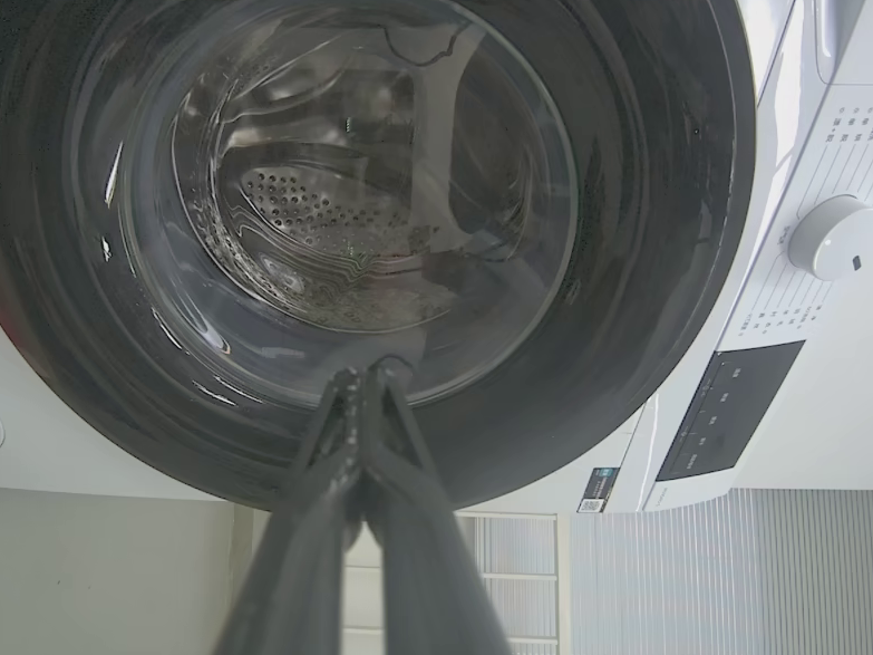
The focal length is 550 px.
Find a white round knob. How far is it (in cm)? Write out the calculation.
Pixel: (832, 238)
Edge pixels: (814, 274), (855, 196)
Span in pixels = sqrt((855 - 814)^2 + (274 - 196)^2) = 88 px
Real span: about 5.8 cm
Distance from the camera = focal length * real span / span in pixels = 550 * 5.8 / 88 = 36.2 cm
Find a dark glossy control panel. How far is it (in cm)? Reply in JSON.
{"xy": [728, 406], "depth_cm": 48.2}
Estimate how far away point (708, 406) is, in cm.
47.6
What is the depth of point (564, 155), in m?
0.34
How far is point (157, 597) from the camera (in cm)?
114.3
